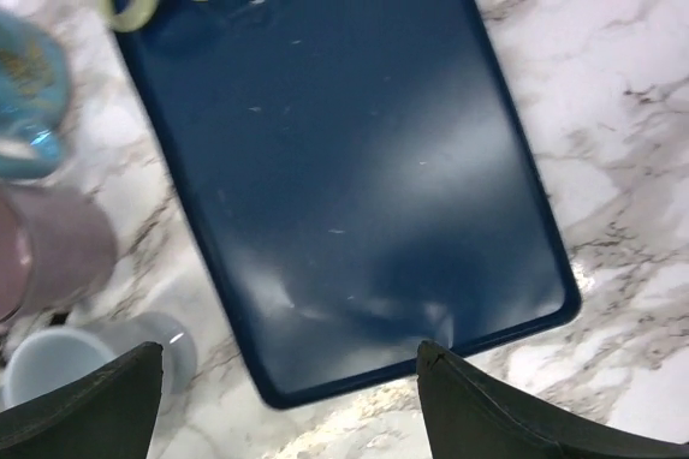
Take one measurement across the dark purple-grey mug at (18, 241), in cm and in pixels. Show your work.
Real span ≈ 7.7 cm
Edges: (18, 185), (18, 317)
Apparent span = 317 − 185 = 132 px
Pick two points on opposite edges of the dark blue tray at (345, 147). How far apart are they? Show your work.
Real span ≈ 21.8 cm
Edges: (190, 223), (512, 107)
Apparent span = √((512 − 190)² + (223 − 107)²) = 342 px
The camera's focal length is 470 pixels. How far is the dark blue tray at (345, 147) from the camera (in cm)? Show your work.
Depth = focal length × real span / apparent span = 470 × 21.8 / 342 = 30.0 cm
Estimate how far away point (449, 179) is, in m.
0.291
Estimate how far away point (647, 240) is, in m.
0.275
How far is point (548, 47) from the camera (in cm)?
27.1
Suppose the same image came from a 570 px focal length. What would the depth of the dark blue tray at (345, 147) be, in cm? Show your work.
Depth = focal length × real span / apparent span = 570 × 21.8 / 342 = 36.3 cm
